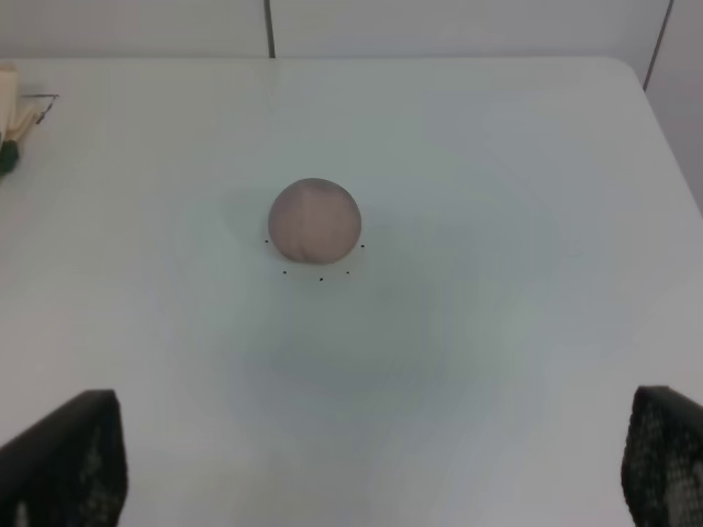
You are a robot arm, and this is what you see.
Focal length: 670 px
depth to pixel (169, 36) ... 65.7 centimetres.
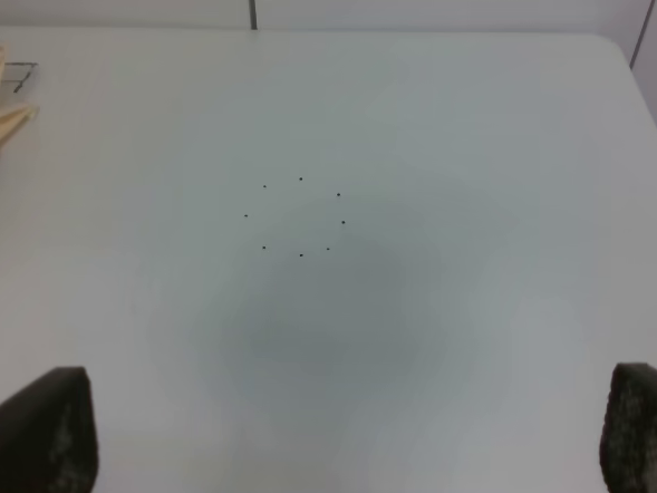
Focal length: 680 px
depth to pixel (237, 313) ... 44.2 centimetres.
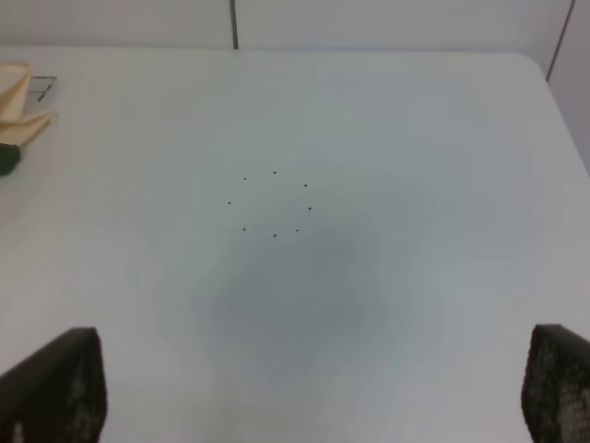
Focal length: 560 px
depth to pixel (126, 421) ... 36.9 centimetres.
